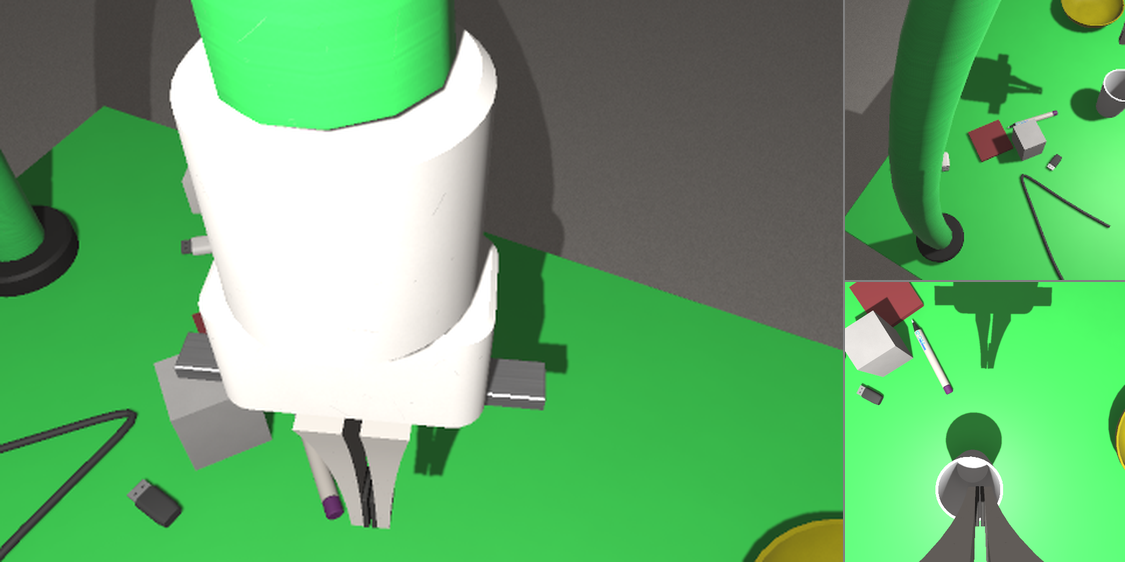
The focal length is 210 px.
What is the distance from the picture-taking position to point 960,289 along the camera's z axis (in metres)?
0.31

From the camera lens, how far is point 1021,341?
0.32m

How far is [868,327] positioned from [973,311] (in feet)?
0.48

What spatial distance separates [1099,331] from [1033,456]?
0.21m

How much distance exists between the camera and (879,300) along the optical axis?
299 mm

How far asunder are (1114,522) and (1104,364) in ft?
0.84

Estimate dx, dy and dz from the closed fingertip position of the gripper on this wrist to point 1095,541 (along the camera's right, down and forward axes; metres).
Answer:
(0.185, 0.148, 0.211)

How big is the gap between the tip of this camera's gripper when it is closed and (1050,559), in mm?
299

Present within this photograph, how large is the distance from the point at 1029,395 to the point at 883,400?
0.732 feet

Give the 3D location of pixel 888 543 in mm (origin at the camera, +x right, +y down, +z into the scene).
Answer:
(-156, 197, 339)

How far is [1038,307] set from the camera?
0.31 m

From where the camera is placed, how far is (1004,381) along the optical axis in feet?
1.05

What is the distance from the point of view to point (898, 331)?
1.020 ft

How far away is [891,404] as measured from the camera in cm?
32.0

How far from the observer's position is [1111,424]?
328mm

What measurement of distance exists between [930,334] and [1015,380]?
0.14 metres

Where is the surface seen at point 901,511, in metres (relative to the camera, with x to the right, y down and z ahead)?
(-0.133, 0.143, 0.335)

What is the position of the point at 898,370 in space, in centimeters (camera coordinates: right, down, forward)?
(-13.1, -7.7, 31.6)

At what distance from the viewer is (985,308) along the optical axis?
0.31 meters

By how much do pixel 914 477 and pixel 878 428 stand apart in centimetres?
9.4
